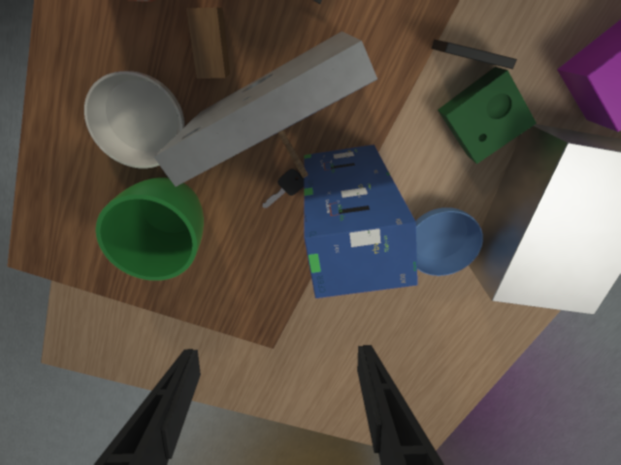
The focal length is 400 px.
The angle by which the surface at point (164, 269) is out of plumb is 2 deg.
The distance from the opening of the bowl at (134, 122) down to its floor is 2 centimetres.
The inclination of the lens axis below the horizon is 61 deg.
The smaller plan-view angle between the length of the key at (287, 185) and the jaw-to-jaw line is 42 deg.
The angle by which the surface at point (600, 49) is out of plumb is 0 deg.
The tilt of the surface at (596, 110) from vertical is 0 deg.
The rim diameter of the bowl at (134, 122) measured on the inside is 9 centimetres.
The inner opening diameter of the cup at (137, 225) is 9 centimetres.
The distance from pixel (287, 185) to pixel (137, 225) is 17 centimetres.
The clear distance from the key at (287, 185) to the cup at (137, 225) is 7 centimetres.
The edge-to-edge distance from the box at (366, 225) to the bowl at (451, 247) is 5 centimetres.
